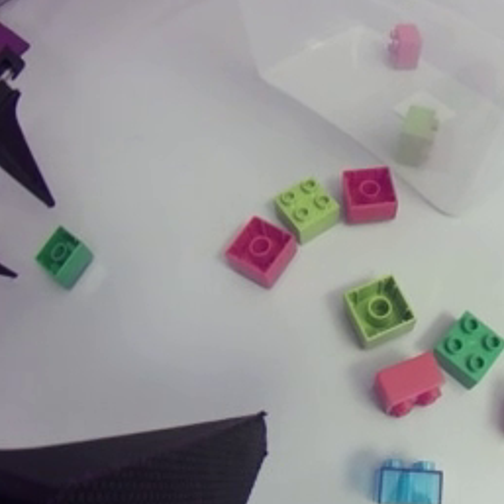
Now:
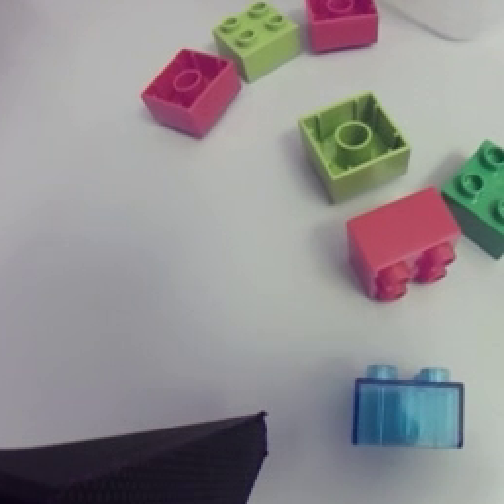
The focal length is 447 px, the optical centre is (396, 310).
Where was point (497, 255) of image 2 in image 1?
[468, 388]
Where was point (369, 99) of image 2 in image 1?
[390, 280]
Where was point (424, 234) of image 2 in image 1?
[423, 381]
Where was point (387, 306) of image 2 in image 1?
[397, 420]
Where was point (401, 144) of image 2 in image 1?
[410, 316]
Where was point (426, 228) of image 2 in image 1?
[425, 378]
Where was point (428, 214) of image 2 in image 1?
[426, 371]
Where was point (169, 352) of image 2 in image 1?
hidden
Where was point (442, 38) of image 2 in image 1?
[441, 213]
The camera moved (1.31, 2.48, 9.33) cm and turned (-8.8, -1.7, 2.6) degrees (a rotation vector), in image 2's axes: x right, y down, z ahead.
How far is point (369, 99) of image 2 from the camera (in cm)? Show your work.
Same point in image 1: (390, 280)
Lens distortion: too large to triangulate
Estimated depth ~ 16.0 cm
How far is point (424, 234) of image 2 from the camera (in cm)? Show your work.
Same point in image 1: (423, 381)
Lens distortion: small
With the camera's turn undone = (423, 381) rotated by (8.8, 1.7, -2.6) degrees = (438, 310)
Shift in y = 310 - 234 = 76 px
Pixels from centre = 310 - 310 = 0 px
Depth = (focal length * move down - pixels from centre * move ahead) / shift = (447 * 2.48 - 0 * 9.33) / 76 = (1108.56 - 0) / 76 = 1108.56 / 76 = 14.6 cm
